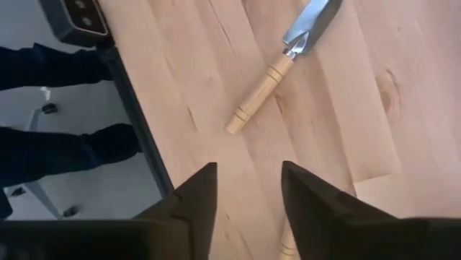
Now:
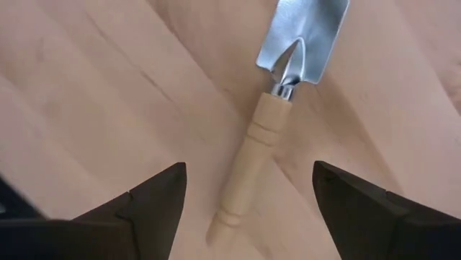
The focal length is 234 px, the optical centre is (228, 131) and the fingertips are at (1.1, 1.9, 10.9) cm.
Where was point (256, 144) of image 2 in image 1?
[269, 77]
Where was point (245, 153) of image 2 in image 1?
[262, 80]
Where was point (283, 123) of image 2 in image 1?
[286, 71]
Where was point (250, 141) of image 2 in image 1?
[266, 75]
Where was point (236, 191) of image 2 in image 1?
[250, 100]
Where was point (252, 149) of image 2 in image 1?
[266, 79]
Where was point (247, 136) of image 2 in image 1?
[265, 73]
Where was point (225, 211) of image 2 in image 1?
[240, 108]
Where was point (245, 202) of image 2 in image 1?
[253, 108]
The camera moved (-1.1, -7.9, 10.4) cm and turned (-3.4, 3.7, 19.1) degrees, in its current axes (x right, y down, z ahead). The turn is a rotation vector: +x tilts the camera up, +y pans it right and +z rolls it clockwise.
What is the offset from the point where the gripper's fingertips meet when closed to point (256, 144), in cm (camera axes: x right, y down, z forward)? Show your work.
Same point in image 1: (269, 77)
Lens distortion: small
Without the rotation = (269, 77) rotated by (3.4, -3.7, -19.1) degrees = (232, 55)
Shift in y = 55 - 144 = -89 px
Pixels from centre = 55 - 131 = -76 px
Depth = (focal length * move down - pixels from centre * move ahead) / shift = (234 * (-7.9) - (-76) * 10.4) / (-89) = (-1848.6 - (-790.4)) / (-89) = -1058.2 / (-89) = 11.9 cm
Right of the camera = (x - centre x) * depth / focal length = (256 - 228) * 11.9 / 234 = 1.4 cm
Down from the camera = (y - centre y) * depth / focal length = (144 - 131) * 11.9 / 234 = 0.7 cm
Offset = (right, down, depth) - fingertips = (1.4, 0.7, 11.9) - (1.1, 1.9, 10.9) = (0.3, -1.2, 1.0) cm
Between the fingers? maybe
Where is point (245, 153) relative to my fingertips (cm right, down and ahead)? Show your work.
Same point in image 1: (262, 80)
Lens distortion: small
Without the rotation = (262, 80) rotated by (3.4, -3.7, -19.1) degrees = (226, 60)
Shift in y = 60 - 153 = -93 px
Pixels from centre = 60 - 131 = -71 px
Depth = (focal length * move down - pixels from centre * move ahead) / shift = (234 * (-7.9) - (-71) * 10.4) / (-93) = (-1848.6 - (-738.4)) / (-93) = -1110.2 / (-93) = 11.9 cm
Right of the camera = (x - centre x) * depth / focal length = (245 - 228) * 11.9 / 234 = 0.9 cm
Down from the camera = (y - centre y) * depth / focal length = (153 - 131) * 11.9 / 234 = 1.1 cm
Offset = (right, down, depth) - fingertips = (0.9, 1.1, 11.9) - (1.1, 1.9, 10.9) = (-0.2, -0.8, 1.0) cm
Between the fingers? maybe
